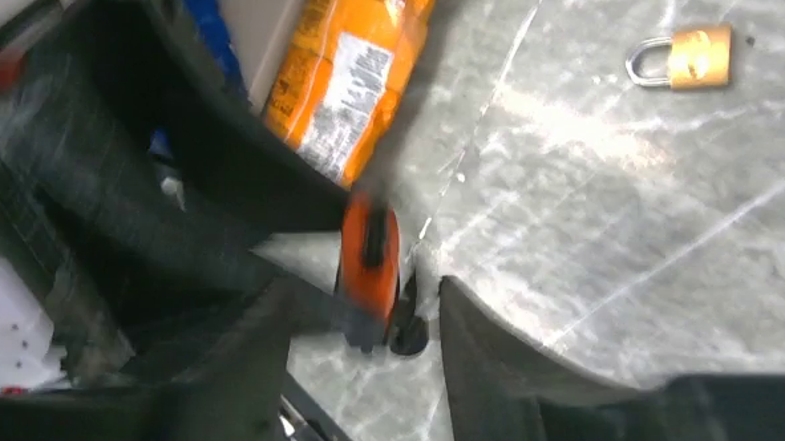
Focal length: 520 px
Operator: If the gripper sweeps from the far left of the camera view to the far right, does it pass the brass padlock seen at (682, 56) before or after passing its current position?
Robot: after
Operator: Asked which side of the brass padlock seen at (682, 56) the orange lock seen at (371, 255) is on, which answer would be a lie, right or left?
Robot: right
Operator: Stretching a string straight from the camera to each, which of the brass padlock seen at (682, 56) or the orange lock seen at (371, 255) needs more string?
Robot: the brass padlock
